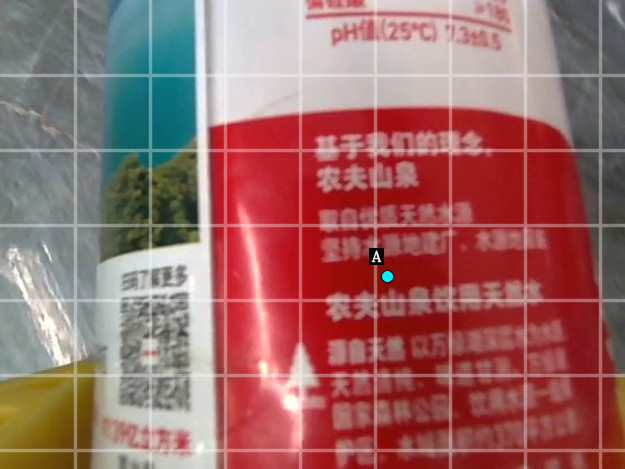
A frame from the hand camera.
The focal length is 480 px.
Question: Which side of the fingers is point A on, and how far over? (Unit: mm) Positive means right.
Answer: 7

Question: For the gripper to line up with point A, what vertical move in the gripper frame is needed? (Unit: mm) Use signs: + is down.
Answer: -41

